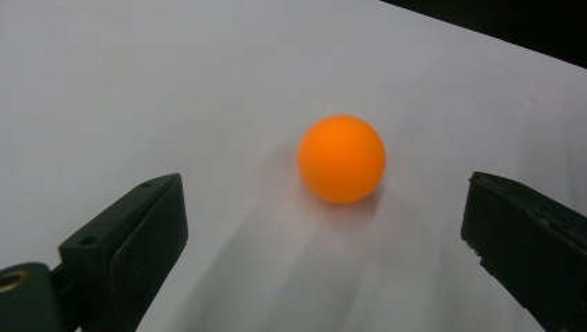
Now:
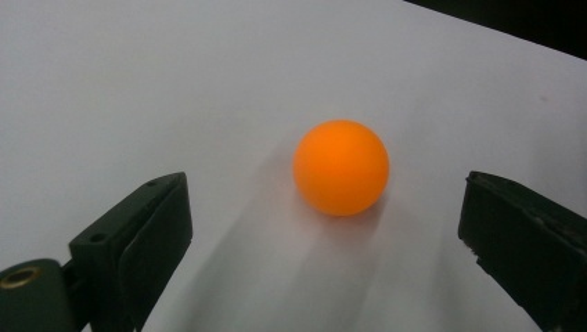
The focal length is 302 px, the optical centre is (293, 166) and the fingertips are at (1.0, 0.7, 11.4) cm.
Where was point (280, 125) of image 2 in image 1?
[283, 123]
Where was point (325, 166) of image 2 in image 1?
[327, 157]
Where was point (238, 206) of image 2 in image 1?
[243, 201]
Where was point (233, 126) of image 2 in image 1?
[237, 126]
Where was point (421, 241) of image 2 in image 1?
[418, 229]
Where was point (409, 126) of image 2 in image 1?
[405, 124]
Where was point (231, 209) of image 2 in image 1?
[237, 204]
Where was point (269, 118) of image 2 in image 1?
[272, 117]
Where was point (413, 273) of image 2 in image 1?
[410, 259]
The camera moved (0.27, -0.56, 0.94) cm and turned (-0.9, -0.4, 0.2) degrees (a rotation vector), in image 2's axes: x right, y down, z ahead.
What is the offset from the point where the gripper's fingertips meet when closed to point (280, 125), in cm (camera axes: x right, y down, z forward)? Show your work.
Match in image 1: (283, 123)
Lens distortion: small
With the camera's turn undone = (283, 123) rotated by (0.9, 0.4, -0.2) degrees = (285, 118)
Disparity in y = 118 - 125 = -7 px, too small to triangulate
Estimated depth ~ 17.0 cm
Right of the camera = (x - centre x) * depth / focal length = (280 - 293) * 17.0 / 302 = -0.7 cm
Down from the camera = (y - centre y) * depth / focal length = (125 - 166) * 17.0 / 302 = -2.3 cm
Offset = (right, down, depth) - fingertips = (-0.7, -2.3, 17.0) - (1.0, 0.7, 11.4) = (-1.7, -3.0, 5.6) cm
Is that point where the fingertips would close? no
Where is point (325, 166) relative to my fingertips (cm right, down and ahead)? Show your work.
Match in image 1: (327, 157)
Lens distortion: small
With the camera's turn undone = (327, 157) rotated by (0.9, 0.4, -0.2) degrees = (329, 152)
Disparity in y = 152 - 166 = -14 px
Pixels from centre = 152 - 166 = -14 px
Depth = (focal length * move down - pixels from centre * move ahead) / disparity = (302 * (-0.56) - (-14) * 0.94) / (-14) = (-169.12 - (-13.16)) / (-14) = -155.96 / (-14) = 11.1 cm
Right of the camera = (x - centre x) * depth / focal length = (325 - 293) * 11.1 / 302 = 1.2 cm
Down from the camera = (y - centre y) * depth / focal length = (166 - 166) * 11.1 / 302 = 0.0 cm
Offset = (right, down, depth) - fingertips = (1.2, 0.0, 11.1) - (1.0, 0.7, 11.4) = (0.2, -0.7, -0.3) cm
Is that point where the fingertips would close? yes
